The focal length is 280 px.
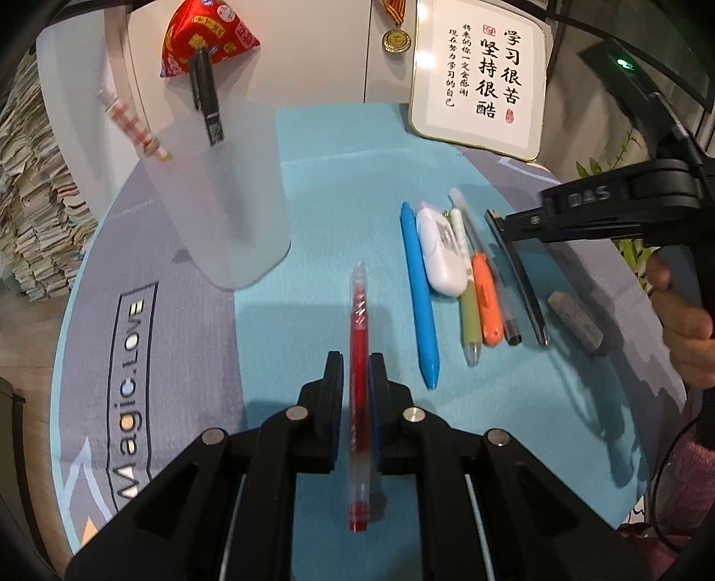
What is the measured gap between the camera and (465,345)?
0.469 feet

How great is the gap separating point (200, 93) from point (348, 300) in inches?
6.11

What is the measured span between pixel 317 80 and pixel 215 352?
58.7 cm

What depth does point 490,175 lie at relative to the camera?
0.849 ft

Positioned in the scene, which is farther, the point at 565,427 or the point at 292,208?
the point at 292,208

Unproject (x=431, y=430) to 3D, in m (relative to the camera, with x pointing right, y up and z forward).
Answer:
(0.021, -0.040, 0.070)

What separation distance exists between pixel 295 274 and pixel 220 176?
82 millimetres

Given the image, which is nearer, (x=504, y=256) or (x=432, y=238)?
(x=432, y=238)

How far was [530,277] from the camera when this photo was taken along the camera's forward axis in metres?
0.180

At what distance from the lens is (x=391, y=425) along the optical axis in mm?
76

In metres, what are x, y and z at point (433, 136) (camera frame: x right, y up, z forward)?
(0.092, 0.192, 0.292)

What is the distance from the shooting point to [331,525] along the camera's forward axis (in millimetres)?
90

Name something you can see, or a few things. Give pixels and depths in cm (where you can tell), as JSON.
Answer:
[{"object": "turquoise mat", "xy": [322, 170], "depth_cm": 23.7}, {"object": "red pen", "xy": [359, 340], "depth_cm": 13.1}, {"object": "grey eraser", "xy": [577, 322], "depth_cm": 14.8}, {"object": "checked pen", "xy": [134, 125]}, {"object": "black pen", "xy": [206, 98], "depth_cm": 10.9}, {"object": "grey cloth", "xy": [134, 358], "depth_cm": 12.5}]

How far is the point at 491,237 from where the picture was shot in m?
0.201

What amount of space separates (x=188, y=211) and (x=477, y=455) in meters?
0.147

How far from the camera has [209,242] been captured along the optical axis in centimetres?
12.4

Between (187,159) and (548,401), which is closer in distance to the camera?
(187,159)

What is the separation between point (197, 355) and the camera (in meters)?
0.133
